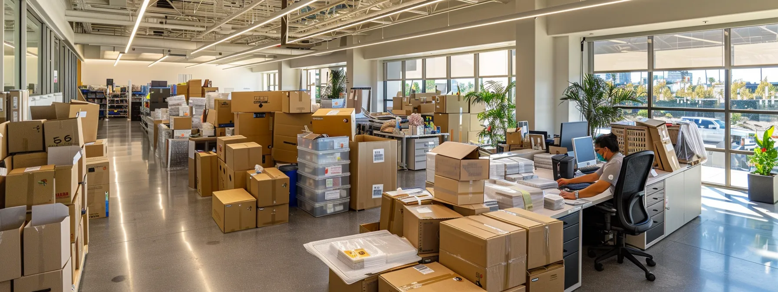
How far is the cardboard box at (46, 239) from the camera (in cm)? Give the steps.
Opposite edges: (46, 204), (47, 272)
Real size ~ 35.3 cm
Size in pixels = sqrt((47 - 46)**2 + (272 - 204)**2) = 68 px
Focal length ~ 440 px
Distance = focal length * real size / size in pixels = 440 * 35.3 / 68 = 228.4 cm
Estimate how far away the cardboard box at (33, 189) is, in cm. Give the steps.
Opposite edges: (5, 187), (55, 188)
Real size ~ 29.4 cm
Size in pixels = sqrt((55 - 5)**2 + (188 - 187)**2) = 50 px
Distance = focal length * real size / size in pixels = 440 * 29.4 / 50 = 258.7 cm
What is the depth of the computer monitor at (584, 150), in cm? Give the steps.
Opposite edges: (581, 136), (587, 166)
Real size ~ 29.3 cm
Size in pixels = sqrt((587 - 581)**2 + (166 - 136)**2) = 31 px
Distance = focal length * real size / size in pixels = 440 * 29.3 / 31 = 415.9 cm
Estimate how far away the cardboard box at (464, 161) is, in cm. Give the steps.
Opposite edges: (434, 161), (489, 161)
Real size ~ 34.0 cm
Size in pixels = 489 - 434 = 55 px
Distance = focal length * real size / size in pixels = 440 * 34.0 / 55 = 272.0 cm
